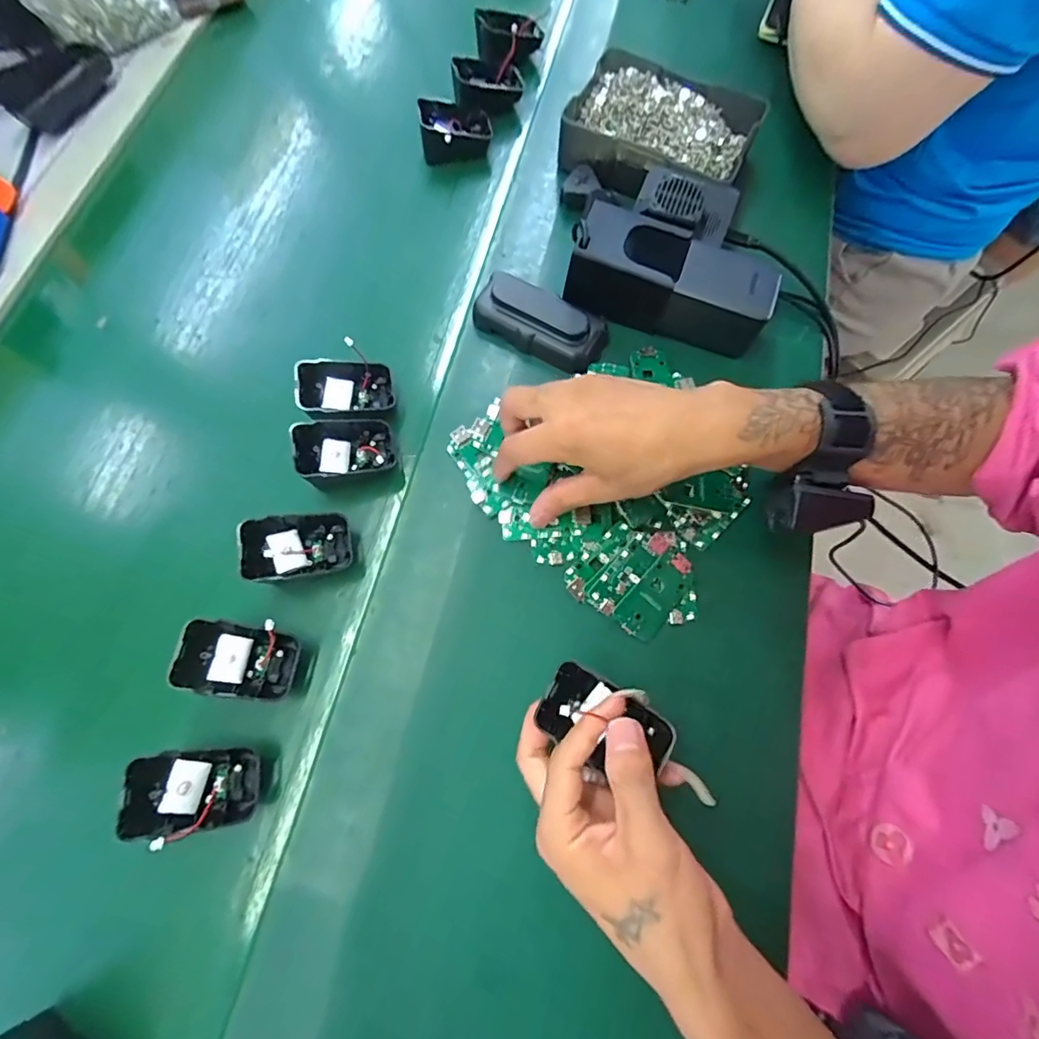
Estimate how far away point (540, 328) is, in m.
0.394
